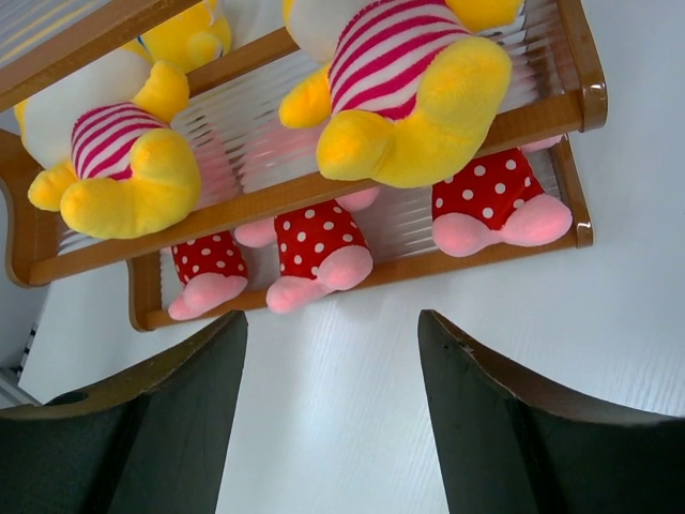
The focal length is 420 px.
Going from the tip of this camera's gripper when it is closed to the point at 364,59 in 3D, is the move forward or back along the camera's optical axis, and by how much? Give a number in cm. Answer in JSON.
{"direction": "forward", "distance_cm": 5.4}

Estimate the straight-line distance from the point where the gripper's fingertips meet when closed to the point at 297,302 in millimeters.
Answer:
219

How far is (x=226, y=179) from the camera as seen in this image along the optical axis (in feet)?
1.115

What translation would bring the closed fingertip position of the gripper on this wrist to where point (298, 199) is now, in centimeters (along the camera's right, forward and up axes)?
(-2.7, 13.8, 6.2)

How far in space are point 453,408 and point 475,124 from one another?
131 millimetres

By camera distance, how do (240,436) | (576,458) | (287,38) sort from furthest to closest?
(240,436)
(287,38)
(576,458)

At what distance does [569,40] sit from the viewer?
218 millimetres

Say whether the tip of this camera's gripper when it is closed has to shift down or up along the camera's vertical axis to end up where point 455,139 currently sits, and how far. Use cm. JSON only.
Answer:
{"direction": "up", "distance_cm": 7.7}

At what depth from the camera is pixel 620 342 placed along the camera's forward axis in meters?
0.327

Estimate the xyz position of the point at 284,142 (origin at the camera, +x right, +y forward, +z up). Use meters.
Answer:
(-0.049, 0.356, 0.100)

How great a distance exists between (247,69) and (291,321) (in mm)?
249

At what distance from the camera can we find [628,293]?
1.082 feet

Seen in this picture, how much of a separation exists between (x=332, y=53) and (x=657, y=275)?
0.972 ft

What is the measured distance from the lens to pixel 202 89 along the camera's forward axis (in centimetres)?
34.3

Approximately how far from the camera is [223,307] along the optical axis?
465 mm

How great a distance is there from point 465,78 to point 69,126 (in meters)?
0.280

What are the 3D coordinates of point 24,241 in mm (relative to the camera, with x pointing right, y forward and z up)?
(-306, 399, 18)

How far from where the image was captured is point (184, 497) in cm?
8.8

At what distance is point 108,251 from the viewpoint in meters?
0.356

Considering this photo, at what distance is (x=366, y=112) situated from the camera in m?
0.198

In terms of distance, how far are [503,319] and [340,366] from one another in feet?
0.532

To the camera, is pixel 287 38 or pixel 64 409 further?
pixel 287 38

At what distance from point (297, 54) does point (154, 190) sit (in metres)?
0.150

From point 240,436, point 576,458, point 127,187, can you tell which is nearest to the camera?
point 576,458

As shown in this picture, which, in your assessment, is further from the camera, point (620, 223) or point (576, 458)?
point (620, 223)

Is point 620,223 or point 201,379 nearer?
point 201,379

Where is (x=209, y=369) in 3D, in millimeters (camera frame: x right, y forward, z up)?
(-33, 103, -27)
